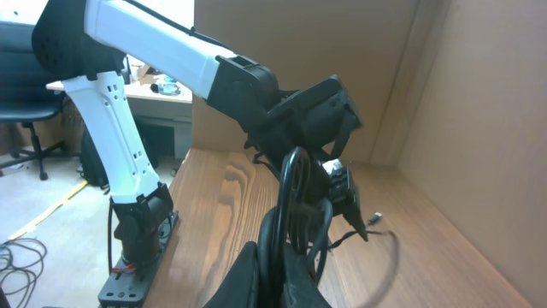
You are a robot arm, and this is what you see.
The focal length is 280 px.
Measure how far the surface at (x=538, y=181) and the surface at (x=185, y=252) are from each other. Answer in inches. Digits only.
29.1
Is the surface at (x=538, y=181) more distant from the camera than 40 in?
no
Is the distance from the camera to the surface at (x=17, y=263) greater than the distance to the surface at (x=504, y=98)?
yes
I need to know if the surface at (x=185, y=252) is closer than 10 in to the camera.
no
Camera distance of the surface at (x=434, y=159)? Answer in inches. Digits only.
33.9
